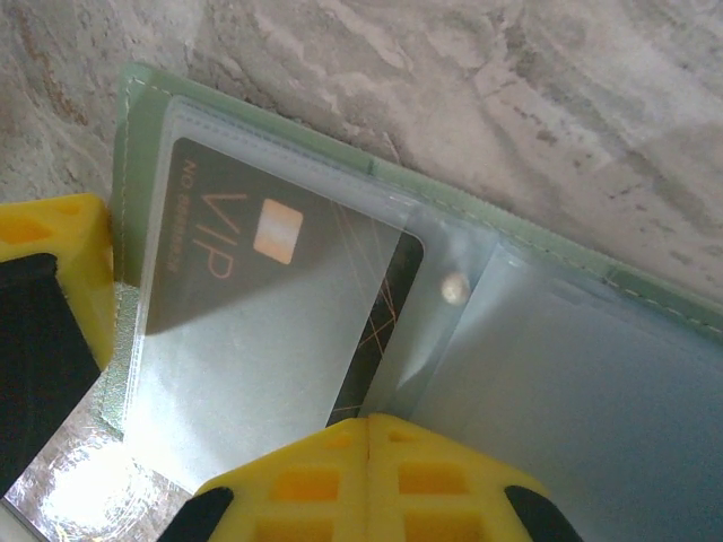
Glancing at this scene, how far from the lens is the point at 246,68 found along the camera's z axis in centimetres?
9.0

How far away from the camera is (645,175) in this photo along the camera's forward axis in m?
0.067

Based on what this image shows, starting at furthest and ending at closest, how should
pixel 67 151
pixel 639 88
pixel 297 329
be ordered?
pixel 67 151 > pixel 297 329 > pixel 639 88

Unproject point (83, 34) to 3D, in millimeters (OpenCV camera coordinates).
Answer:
(-68, -57, 105)

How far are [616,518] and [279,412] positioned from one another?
70 mm

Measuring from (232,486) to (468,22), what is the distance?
8.2cm

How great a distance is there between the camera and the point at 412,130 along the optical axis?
8.0 centimetres

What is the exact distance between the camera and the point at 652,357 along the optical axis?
2.82 inches

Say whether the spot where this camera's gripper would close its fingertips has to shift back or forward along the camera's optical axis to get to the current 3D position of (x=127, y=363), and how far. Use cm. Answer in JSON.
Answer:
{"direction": "forward", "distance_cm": 2.4}

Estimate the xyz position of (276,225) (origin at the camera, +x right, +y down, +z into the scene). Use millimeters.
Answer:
(-17, -9, 87)

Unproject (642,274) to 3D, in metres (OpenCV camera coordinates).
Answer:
(0.045, 0.001, 0.070)

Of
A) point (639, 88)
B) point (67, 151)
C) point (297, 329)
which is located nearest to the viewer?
point (639, 88)

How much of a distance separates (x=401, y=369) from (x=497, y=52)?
60 mm

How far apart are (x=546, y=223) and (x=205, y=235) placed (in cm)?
6.8

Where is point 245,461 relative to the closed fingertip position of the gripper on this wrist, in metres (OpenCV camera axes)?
(-0.030, 0.012, 0.016)

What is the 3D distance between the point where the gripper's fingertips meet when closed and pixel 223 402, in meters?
0.037

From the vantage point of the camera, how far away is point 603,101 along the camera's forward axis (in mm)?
67

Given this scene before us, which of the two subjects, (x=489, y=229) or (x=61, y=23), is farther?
(x=61, y=23)

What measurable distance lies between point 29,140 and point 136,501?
11.6 cm

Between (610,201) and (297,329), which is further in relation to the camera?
(297,329)

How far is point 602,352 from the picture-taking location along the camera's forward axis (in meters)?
0.074

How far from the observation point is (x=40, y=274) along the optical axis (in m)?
0.078

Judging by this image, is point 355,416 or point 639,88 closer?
point 639,88

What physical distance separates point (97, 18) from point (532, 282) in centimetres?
11.3

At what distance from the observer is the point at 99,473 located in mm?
148

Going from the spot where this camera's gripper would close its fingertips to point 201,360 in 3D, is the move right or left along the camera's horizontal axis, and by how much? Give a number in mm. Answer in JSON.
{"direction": "left", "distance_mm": 40}

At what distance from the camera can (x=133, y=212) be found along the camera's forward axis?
101 millimetres
